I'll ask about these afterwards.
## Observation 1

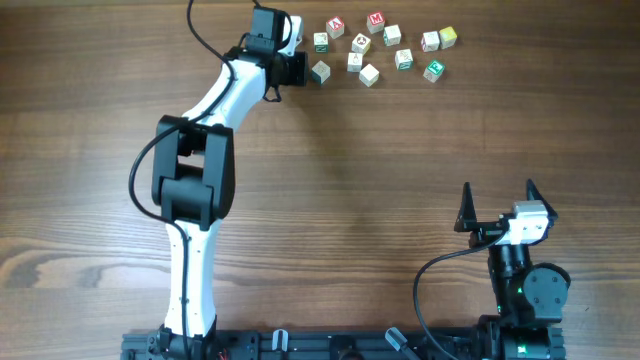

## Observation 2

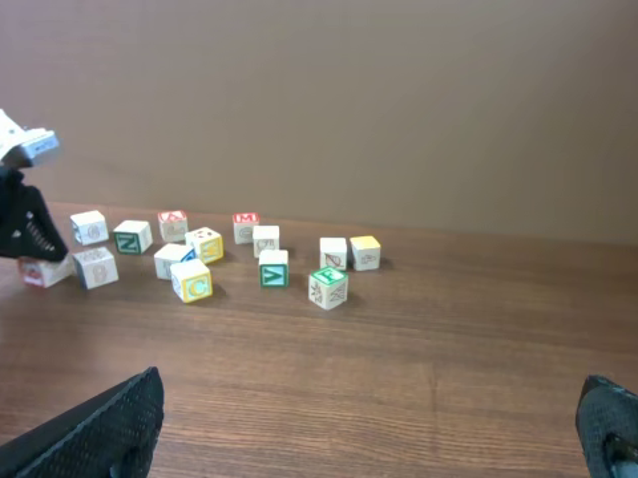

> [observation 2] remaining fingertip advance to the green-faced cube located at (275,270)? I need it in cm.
roughly 33.5 cm
